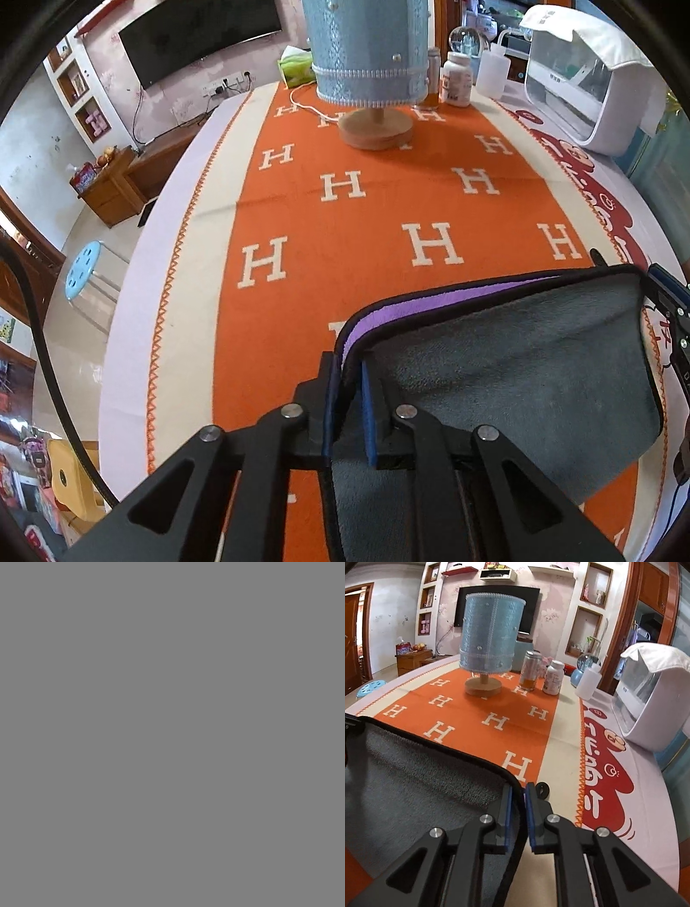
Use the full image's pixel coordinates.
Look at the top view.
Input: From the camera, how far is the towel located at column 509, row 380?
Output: 0.145 m.
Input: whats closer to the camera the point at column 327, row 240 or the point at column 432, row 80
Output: The point at column 327, row 240.
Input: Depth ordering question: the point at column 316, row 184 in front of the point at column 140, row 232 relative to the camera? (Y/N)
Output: Y.
